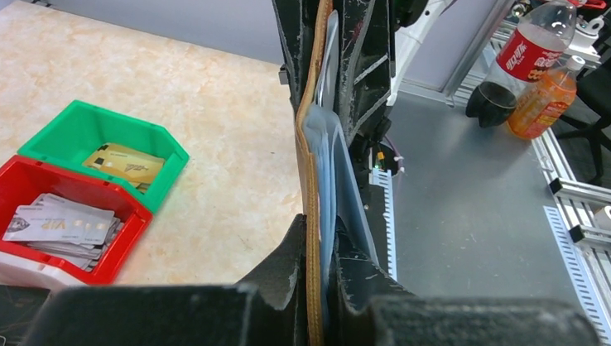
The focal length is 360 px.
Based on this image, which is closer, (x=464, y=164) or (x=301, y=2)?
(x=301, y=2)

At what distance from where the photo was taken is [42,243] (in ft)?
1.502

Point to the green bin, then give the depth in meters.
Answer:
[87, 129], 0.568 meters

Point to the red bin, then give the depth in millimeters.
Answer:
(124, 244), 468 millimeters

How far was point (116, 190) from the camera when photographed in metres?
0.471

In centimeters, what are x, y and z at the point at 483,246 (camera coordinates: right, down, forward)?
(32.1, 13.2, 62.8)

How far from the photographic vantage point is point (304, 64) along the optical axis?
18.5 cm

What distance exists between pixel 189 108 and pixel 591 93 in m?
2.312

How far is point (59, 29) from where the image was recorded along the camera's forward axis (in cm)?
77.0

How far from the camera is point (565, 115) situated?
242.5 cm

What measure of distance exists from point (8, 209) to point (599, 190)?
1.076 meters

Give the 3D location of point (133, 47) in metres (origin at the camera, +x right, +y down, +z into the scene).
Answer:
(-0.370, -0.270, 0.785)

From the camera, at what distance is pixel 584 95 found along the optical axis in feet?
6.641

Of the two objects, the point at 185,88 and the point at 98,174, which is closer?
the point at 98,174

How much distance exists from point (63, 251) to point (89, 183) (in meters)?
0.091

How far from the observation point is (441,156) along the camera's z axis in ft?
2.491

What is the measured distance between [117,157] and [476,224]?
2.085ft

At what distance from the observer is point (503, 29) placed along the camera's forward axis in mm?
1101

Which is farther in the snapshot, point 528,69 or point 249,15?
point 249,15
